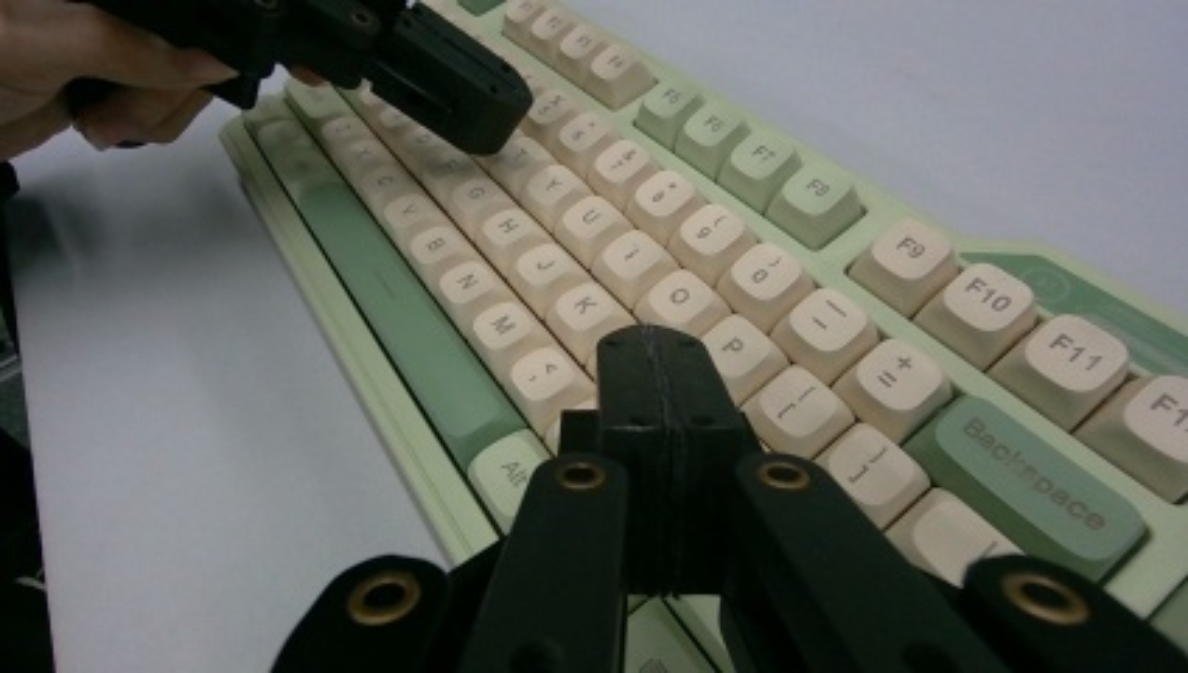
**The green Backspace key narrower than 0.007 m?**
nope

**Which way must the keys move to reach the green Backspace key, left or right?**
right

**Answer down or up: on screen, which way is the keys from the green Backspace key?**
up

